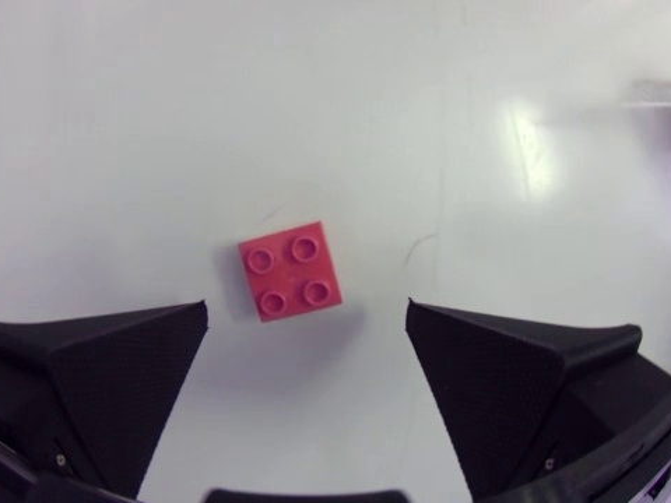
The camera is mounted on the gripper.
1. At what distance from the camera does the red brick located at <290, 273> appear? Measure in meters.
The red brick located at <290, 273> sits about 0.116 m away.
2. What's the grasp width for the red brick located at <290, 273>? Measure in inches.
My estimate is 1.3 in.
